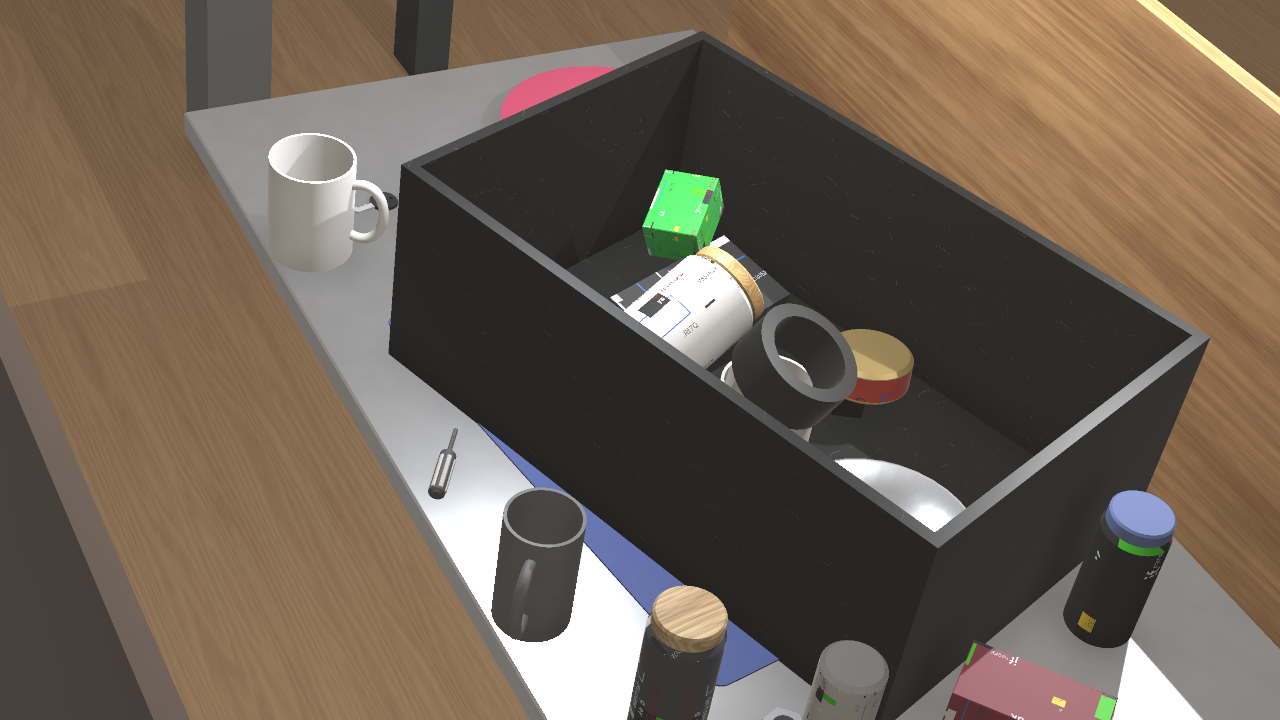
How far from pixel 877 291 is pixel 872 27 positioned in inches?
15.24

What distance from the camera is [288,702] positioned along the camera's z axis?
251.0 centimetres

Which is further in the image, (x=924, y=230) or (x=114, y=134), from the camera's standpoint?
(x=114, y=134)

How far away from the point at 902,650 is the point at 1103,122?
620 millimetres

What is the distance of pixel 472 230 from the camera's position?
1.694 m

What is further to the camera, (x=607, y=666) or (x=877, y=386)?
(x=877, y=386)

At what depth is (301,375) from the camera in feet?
9.798

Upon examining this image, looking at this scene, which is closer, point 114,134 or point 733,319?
point 733,319

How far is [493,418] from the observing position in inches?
70.43

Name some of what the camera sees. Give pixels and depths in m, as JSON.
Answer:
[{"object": "can", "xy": [879, 366], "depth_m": 1.839}, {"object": "mug", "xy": [535, 568], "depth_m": 1.555}]

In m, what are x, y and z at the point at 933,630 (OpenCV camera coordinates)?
(0.232, 0.214, 1.553)

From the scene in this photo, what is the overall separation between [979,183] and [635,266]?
0.376 metres

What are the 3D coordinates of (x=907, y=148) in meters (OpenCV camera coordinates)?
(0.296, -0.234, 2.167)

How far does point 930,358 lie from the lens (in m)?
1.921

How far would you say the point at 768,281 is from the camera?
1.924 metres

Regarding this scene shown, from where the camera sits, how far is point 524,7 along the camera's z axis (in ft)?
12.804

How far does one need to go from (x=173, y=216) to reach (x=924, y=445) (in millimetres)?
1753

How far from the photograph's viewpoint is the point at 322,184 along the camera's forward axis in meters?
1.881
